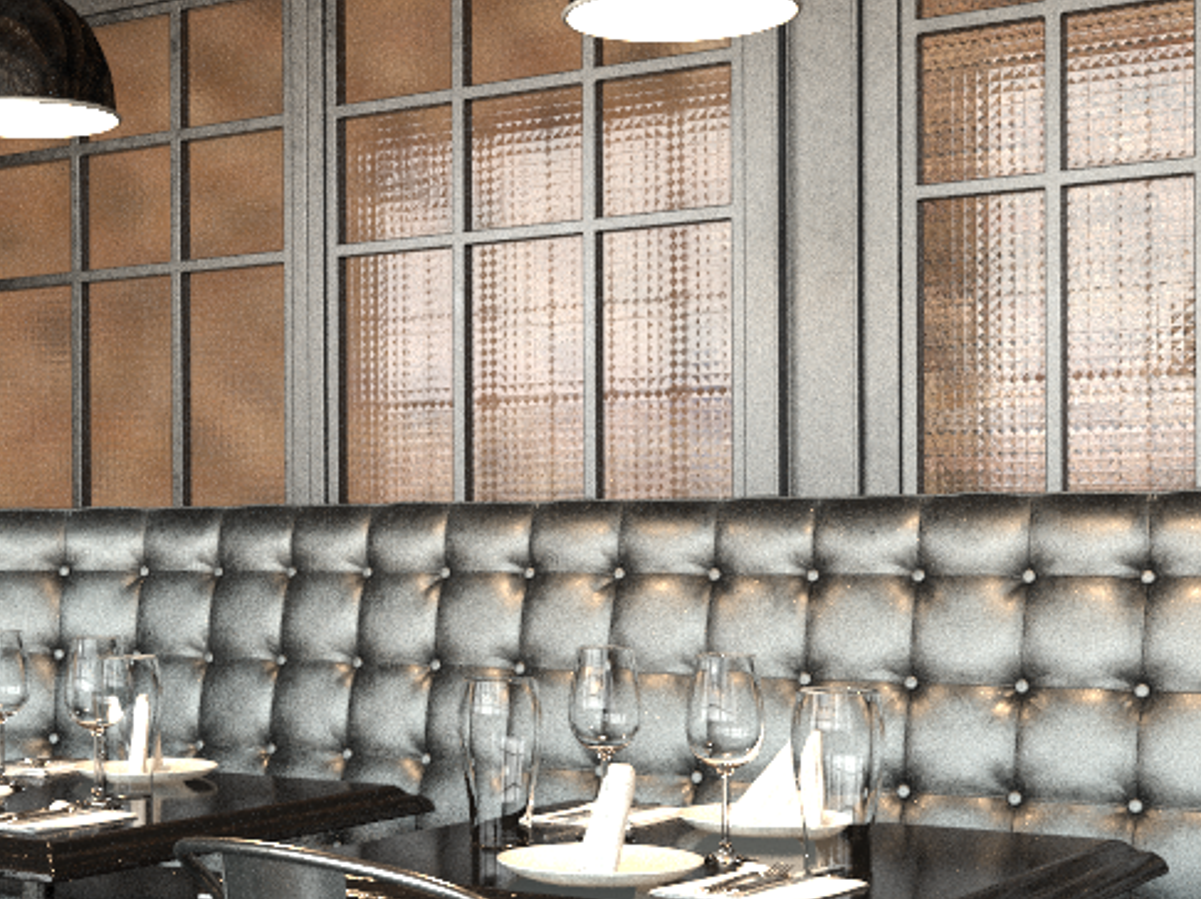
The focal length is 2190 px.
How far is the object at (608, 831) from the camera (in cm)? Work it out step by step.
Opposite edges: (504, 870), (635, 770)
True size ≈ 18.6 cm
Size in pixels = √((635 − 504)² + (870 − 770)²) = 165 px
Distance from the camera = focal length × true size / size in pixels = 2190 × 18.6 / 165 = 246.9 cm
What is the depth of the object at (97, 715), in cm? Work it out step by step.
Opposite edges: (110, 644), (94, 803)
True size ≈ 22.9 cm
Size in pixels = √((110 − 94)² + (803 − 644)²) = 160 px
Distance from the camera = focal length × true size / size in pixels = 2190 × 22.9 / 160 = 313.4 cm
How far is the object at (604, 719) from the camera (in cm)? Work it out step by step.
Opposite edges: (604, 645), (604, 777)
True size ≈ 16.7 cm
Size in pixels = 777 − 645 = 132 px
Distance from the camera = focal length × true size / size in pixels = 2190 × 16.7 / 132 = 277.1 cm
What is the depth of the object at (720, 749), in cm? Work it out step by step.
Opposite edges: (724, 653), (724, 873)
True size ≈ 25.9 cm
Size in pixels = 873 − 653 = 220 px
Distance from the camera = focal length × true size / size in pixels = 2190 × 25.9 / 220 = 257.8 cm
